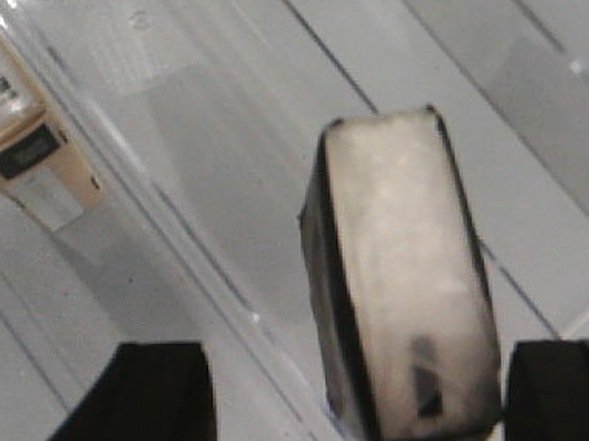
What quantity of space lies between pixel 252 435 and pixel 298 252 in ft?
0.21

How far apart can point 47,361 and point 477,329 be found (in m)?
0.18

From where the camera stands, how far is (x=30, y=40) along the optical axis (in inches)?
11.07

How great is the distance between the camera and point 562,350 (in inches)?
4.36

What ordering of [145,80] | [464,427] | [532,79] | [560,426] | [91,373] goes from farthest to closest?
[145,80] > [91,373] > [532,79] > [464,427] > [560,426]

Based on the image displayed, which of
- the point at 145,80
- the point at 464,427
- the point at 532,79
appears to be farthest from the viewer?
the point at 145,80

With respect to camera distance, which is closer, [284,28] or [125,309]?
[125,309]

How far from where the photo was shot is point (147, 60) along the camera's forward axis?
28.5 centimetres

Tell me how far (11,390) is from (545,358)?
199mm

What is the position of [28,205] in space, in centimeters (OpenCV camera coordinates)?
(-7.7, -0.4, 22.8)

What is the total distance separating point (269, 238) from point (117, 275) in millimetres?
54

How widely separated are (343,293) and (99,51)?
0.20 m

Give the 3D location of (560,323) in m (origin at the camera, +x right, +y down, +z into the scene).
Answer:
(0.098, 0.038, 0.278)

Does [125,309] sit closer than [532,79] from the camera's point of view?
No

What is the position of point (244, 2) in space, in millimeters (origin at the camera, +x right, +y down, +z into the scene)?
(-19, -85, 294)

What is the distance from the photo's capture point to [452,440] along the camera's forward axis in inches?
4.70

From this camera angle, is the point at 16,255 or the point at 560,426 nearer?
the point at 560,426

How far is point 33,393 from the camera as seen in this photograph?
0.26 m

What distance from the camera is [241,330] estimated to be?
0.27 m

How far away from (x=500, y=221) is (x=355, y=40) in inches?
3.54

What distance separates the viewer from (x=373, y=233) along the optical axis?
12.3cm

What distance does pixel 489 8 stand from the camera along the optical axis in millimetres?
142

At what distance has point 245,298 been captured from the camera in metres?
0.27
